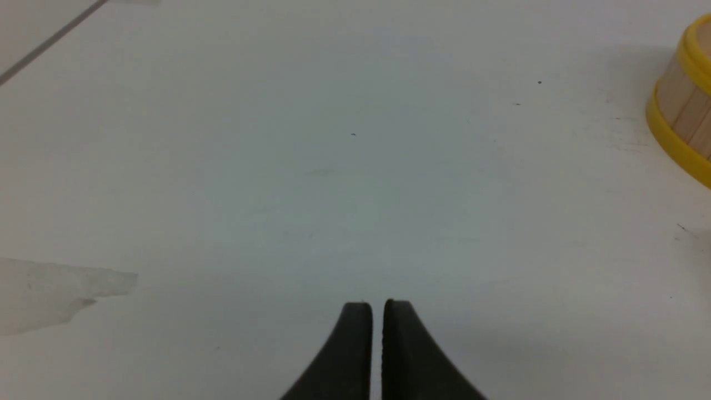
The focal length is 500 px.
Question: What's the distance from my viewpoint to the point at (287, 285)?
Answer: 270 millimeters

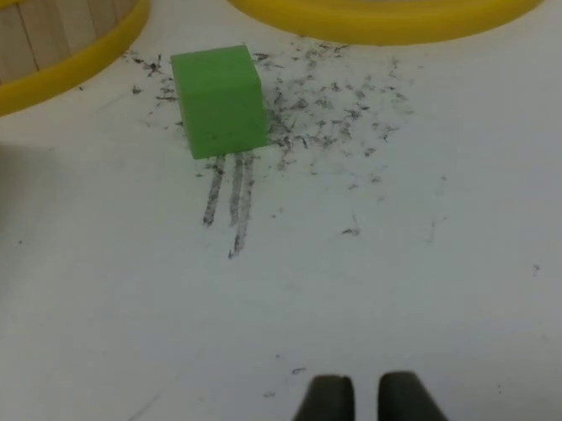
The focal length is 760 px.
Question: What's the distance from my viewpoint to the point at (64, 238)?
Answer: 309 millimeters

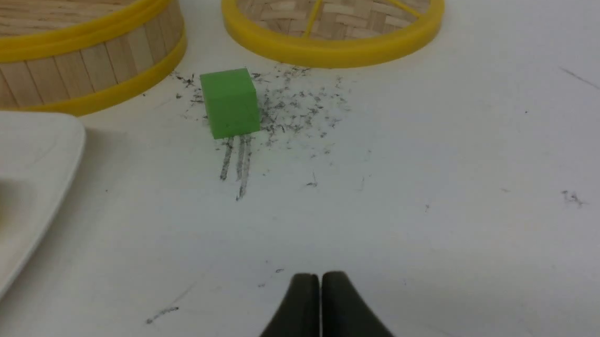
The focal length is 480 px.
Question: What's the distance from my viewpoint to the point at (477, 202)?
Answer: 289 millimeters

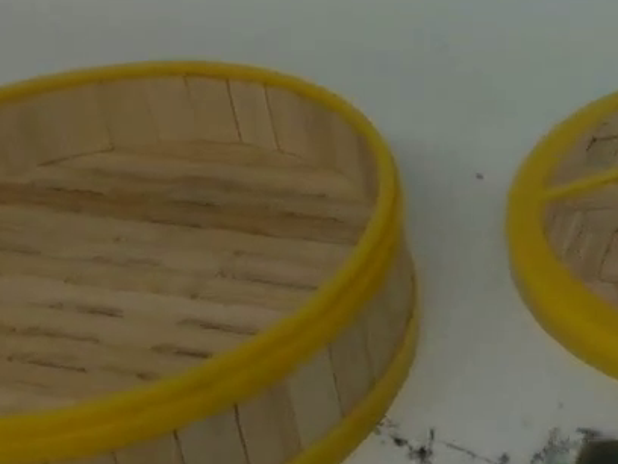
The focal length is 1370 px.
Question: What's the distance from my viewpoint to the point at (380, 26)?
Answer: 731 millimeters

